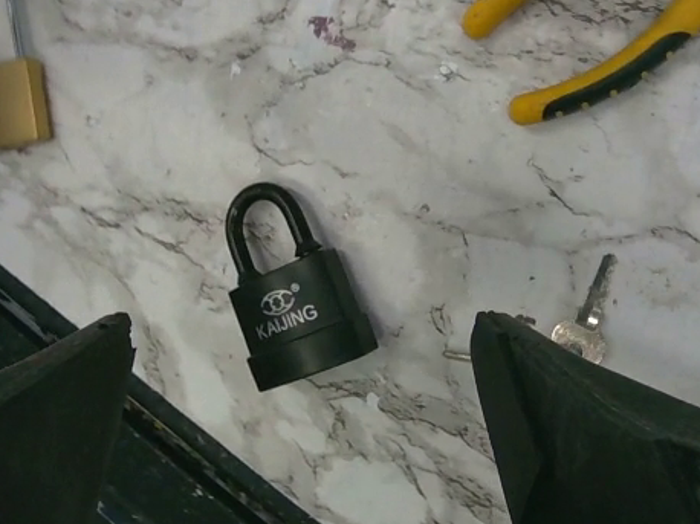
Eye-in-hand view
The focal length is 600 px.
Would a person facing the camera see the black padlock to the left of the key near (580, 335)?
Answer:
No
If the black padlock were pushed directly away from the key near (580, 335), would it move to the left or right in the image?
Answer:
Left
